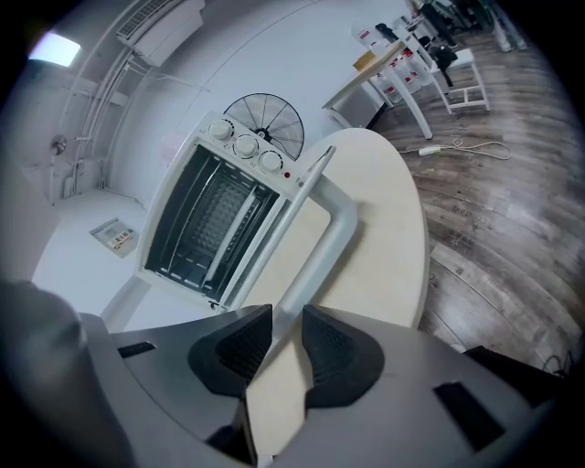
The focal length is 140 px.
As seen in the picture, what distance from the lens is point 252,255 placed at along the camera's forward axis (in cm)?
30.4

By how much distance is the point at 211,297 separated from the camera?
307 millimetres

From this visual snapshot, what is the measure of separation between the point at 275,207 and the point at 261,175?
0.075 metres

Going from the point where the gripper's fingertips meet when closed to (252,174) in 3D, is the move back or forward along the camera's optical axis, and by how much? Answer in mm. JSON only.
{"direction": "forward", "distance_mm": 161}

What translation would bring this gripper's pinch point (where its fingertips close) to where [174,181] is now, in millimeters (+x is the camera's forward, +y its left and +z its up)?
(113, 233, 167)

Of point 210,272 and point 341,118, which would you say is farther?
point 341,118

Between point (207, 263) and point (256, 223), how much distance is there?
0.865ft

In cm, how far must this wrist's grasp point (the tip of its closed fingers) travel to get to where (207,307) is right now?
30.7

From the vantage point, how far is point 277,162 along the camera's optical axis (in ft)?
0.862

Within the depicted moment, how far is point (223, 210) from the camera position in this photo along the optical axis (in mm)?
477

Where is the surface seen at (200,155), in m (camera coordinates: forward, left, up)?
(0.244, 0.199, 0.179)

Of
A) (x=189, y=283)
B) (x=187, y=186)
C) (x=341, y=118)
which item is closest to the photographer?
(x=187, y=186)

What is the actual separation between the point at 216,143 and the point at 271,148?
0.113m

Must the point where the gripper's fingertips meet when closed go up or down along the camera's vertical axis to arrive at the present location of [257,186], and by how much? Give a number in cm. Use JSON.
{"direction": "up", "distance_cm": 17.0}

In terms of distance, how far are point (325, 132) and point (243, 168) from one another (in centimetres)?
181.6

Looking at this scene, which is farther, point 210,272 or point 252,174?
point 210,272

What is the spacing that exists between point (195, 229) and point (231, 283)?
29.4 centimetres

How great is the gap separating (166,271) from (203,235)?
22.3cm

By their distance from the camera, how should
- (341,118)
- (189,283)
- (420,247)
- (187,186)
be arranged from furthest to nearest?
(341,118) → (189,283) → (187,186) → (420,247)

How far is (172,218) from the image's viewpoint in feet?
0.805

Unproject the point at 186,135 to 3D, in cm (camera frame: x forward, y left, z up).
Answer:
(24.7, 26.3, 25.3)

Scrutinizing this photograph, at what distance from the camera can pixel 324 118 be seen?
141.8 centimetres

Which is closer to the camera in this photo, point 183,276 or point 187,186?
point 187,186

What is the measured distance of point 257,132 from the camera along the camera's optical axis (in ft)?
3.385

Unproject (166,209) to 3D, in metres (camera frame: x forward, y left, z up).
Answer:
(0.232, 0.266, 0.059)

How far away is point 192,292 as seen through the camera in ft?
0.936

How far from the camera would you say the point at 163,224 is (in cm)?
23.6
